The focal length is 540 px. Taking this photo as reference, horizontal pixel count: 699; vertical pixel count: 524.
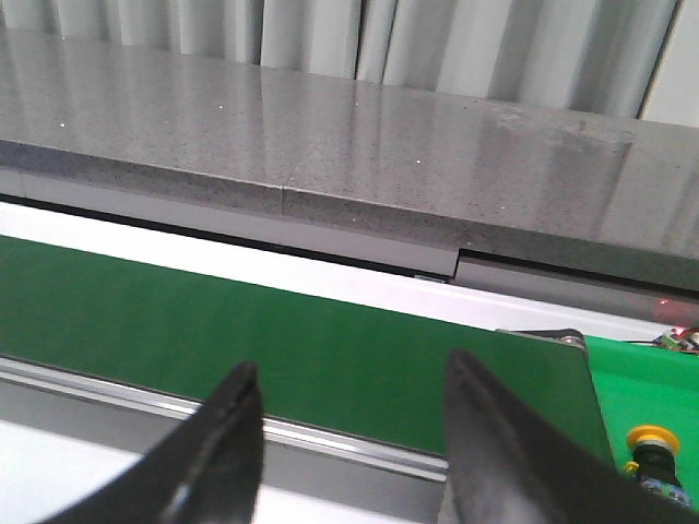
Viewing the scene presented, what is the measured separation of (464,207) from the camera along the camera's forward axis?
0.637 m

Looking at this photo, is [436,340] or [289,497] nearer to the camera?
[289,497]

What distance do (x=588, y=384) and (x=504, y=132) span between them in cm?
59.5

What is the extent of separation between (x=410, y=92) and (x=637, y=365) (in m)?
0.763

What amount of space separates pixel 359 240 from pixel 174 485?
1.967ft

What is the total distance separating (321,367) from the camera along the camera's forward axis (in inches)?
16.30

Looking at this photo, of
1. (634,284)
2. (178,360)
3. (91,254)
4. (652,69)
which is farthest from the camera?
(652,69)

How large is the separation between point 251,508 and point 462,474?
0.088 ft

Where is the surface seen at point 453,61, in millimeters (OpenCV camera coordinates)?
(237, -414, 1191)

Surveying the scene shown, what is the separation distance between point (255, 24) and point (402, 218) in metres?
0.808

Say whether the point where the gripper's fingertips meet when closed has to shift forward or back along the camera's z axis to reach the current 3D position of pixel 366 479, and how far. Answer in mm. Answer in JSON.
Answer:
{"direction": "forward", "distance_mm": 295}

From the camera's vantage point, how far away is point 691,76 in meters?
1.058

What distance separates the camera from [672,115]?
1097 mm

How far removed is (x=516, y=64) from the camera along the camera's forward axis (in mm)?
1170

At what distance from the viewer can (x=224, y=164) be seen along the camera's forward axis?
691 mm

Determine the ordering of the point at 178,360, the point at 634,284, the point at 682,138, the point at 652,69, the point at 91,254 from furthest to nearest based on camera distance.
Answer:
the point at 652,69 → the point at 682,138 → the point at 634,284 → the point at 91,254 → the point at 178,360

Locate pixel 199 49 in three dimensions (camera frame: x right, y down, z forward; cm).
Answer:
(-34.5, -47.0, 127.5)

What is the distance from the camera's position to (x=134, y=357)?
40.5 cm

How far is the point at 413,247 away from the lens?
0.655 metres

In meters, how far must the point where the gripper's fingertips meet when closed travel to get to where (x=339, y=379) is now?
0.295

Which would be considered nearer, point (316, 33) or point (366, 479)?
point (366, 479)

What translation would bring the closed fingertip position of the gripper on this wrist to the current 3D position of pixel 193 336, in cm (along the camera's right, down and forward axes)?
(-12.5, 3.8, 31.6)

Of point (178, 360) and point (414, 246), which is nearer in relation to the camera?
point (178, 360)

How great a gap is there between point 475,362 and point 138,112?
84.1 centimetres

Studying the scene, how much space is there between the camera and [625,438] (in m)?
0.472

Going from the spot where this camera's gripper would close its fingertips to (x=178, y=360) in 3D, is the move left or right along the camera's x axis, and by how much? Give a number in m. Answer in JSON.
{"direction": "left", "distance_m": 0.129}

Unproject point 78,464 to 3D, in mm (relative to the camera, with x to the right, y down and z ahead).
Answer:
(-199, 160, 403)
